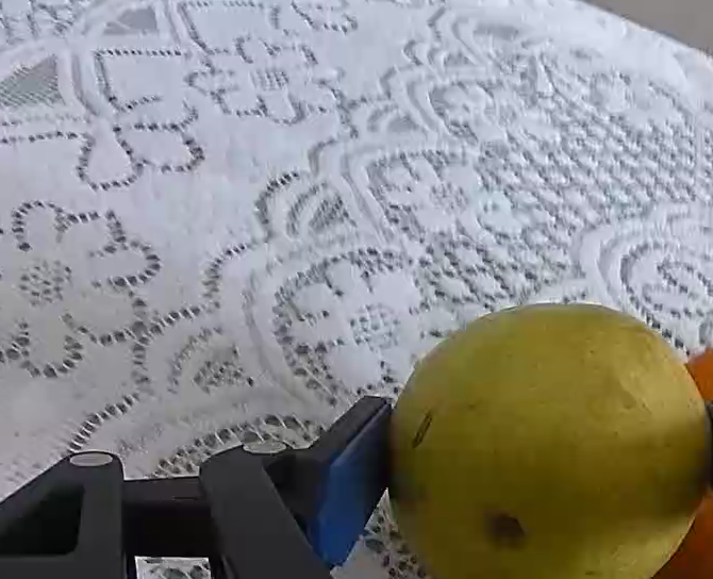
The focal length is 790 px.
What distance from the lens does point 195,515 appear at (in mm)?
98

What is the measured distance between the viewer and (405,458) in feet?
0.434

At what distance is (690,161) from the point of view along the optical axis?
0.343m

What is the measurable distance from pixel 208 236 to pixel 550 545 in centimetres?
15.8

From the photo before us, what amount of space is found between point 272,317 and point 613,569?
0.130 metres

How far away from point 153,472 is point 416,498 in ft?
0.265

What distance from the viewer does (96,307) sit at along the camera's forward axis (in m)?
0.217

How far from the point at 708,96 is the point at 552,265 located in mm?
211

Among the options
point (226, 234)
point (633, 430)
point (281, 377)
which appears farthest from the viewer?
point (226, 234)

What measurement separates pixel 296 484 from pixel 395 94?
9.73 inches

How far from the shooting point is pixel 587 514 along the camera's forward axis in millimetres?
118

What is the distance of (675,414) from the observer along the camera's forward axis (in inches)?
4.79

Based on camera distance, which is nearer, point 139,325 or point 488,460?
point 488,460

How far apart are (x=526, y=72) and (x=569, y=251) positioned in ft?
0.434

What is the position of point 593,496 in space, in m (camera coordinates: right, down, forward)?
(0.036, 0.033, 0.117)

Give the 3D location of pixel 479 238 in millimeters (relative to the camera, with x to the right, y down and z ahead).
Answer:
(42, -17, 271)

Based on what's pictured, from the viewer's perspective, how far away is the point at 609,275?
0.883 ft

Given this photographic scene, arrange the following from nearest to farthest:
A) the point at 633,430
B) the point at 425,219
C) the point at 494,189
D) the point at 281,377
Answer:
the point at 633,430 → the point at 281,377 → the point at 425,219 → the point at 494,189

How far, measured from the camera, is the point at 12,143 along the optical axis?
0.259m

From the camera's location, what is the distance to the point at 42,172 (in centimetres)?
25.2

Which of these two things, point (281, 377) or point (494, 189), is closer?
point (281, 377)

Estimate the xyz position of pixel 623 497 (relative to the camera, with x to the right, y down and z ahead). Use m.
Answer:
(0.041, 0.034, 0.117)
